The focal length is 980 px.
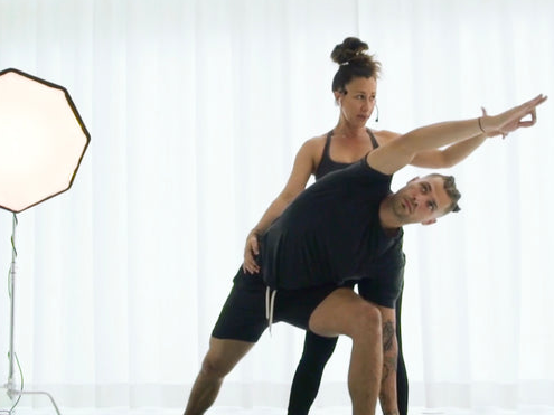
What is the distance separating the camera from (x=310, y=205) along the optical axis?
2.31 meters

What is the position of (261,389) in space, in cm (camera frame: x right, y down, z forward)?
(-7, 84, 453)

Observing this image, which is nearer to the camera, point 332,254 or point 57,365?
point 332,254

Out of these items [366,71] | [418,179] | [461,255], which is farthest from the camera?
[461,255]

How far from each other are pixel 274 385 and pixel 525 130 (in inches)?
64.9

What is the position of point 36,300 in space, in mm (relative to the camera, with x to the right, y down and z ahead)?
(-1172, 453, 4792)

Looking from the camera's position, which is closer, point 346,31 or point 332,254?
point 332,254

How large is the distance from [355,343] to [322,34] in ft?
9.11

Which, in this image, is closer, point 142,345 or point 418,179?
point 418,179

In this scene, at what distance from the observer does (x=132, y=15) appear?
4953 millimetres

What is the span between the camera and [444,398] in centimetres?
437

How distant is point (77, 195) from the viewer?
4.86 meters

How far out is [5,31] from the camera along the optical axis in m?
5.06

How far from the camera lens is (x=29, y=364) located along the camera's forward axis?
15.7ft

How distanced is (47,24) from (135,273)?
1.37m

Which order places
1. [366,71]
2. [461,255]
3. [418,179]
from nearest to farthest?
[418,179]
[366,71]
[461,255]

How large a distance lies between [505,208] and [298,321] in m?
2.18

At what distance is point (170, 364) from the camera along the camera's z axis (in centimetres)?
465

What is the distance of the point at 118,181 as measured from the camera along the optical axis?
15.9ft

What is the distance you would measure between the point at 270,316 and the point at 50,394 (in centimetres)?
240

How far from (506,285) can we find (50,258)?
219cm

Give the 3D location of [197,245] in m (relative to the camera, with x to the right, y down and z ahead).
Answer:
(-0.38, 0.18, 4.69)

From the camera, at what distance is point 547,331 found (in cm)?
436
